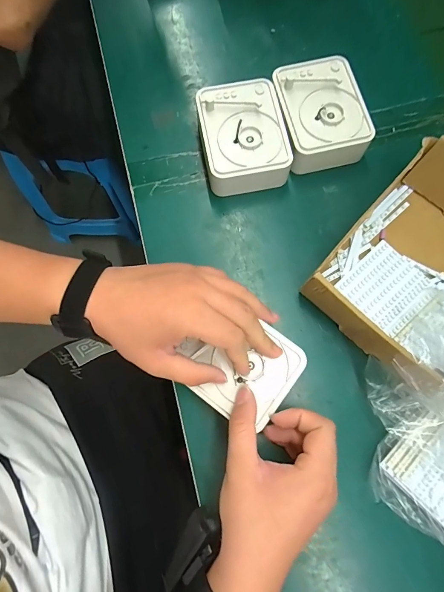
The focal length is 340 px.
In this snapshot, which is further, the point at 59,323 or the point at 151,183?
the point at 151,183

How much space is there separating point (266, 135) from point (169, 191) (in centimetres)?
13.4

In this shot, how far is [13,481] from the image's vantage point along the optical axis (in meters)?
0.341

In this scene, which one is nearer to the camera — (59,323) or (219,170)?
(59,323)

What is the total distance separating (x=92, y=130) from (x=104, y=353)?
38.5cm

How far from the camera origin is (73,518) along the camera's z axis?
0.330 metres

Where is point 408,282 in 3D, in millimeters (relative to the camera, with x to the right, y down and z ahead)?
(213, -16, 381)

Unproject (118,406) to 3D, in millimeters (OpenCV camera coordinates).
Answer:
(-144, 153, 467)

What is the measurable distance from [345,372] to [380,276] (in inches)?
4.63

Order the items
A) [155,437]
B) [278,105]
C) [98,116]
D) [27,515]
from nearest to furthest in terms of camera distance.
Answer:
1. [27,515]
2. [278,105]
3. [155,437]
4. [98,116]

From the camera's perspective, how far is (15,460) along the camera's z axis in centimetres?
35.1

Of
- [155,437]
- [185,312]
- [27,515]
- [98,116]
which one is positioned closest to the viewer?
[185,312]

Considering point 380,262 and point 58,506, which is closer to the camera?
point 58,506

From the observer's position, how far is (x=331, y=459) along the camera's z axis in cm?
27.5

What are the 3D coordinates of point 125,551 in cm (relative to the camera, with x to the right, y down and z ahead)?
(-11.4, 30.1, 39.5)

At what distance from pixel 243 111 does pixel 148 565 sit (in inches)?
21.21

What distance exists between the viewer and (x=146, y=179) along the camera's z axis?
423 mm

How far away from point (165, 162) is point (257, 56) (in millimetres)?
197

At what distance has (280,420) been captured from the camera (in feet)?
1.017

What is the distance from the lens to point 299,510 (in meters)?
0.255

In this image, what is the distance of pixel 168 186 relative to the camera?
424 millimetres

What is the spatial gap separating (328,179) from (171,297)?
0.278 m

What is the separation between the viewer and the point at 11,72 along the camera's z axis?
0.518 m
